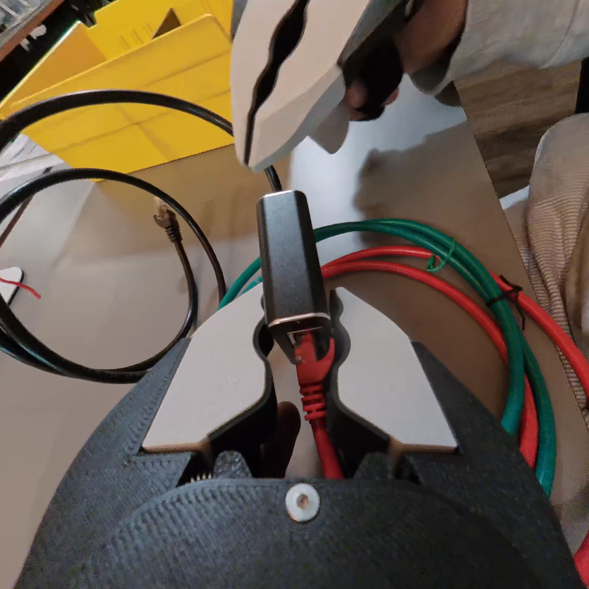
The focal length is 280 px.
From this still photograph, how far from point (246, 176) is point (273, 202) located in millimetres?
200

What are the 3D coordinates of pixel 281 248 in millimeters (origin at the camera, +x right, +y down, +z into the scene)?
(-4, -16, 104)

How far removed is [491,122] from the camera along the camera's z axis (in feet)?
3.828

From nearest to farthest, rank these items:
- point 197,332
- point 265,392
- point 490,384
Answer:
point 265,392
point 197,332
point 490,384

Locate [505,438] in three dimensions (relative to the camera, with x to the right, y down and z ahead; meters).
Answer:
(0.048, 0.033, 0.060)

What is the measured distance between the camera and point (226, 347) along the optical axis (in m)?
0.090

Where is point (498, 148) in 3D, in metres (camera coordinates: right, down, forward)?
(0.794, -0.564, 1.096)

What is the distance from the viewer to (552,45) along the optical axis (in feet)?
0.593

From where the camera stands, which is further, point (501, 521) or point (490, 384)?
point (490, 384)

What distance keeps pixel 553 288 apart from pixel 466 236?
3.37 inches

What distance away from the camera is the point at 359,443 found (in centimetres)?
6.8

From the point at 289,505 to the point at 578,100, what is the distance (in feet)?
1.512

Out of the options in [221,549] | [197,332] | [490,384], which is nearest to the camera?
[221,549]

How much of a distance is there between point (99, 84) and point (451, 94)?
31.7 cm

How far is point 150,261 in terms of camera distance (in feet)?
0.923

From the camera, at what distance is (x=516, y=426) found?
11.6cm

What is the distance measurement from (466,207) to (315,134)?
113mm

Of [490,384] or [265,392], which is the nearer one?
[265,392]

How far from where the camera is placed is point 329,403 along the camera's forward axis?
75 millimetres

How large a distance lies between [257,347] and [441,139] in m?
0.231

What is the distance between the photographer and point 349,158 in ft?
0.827

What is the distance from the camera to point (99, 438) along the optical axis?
6.5cm

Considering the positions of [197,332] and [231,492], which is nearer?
[231,492]
